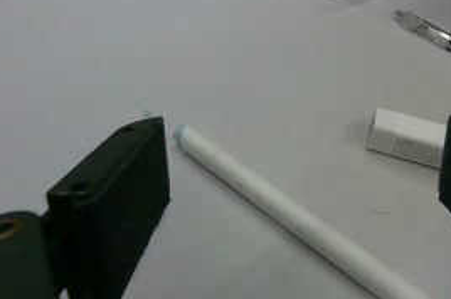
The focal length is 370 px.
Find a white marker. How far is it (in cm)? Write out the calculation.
Position in the image: (290, 219)
Edges: (296, 236), (313, 213)
Span in the image = sqrt((313 - 296)^2 + (236 - 213)^2) = 29 px
Actual span ≈ 1.3 cm
Depth = focal length * actual span / span in the image = 370 * 1.3 / 29 = 16.6 cm
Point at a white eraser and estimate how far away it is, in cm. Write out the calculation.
Position in the image: (408, 138)
Edges: (401, 158), (412, 117)
Span in the image = sqrt((412 - 401)^2 + (158 - 117)^2) = 42 px
Actual span ≈ 2.4 cm
Depth = focal length * actual span / span in the image = 370 * 2.4 / 42 = 21.1 cm
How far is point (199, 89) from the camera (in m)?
0.235
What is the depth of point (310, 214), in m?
0.167
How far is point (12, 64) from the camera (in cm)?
22.7
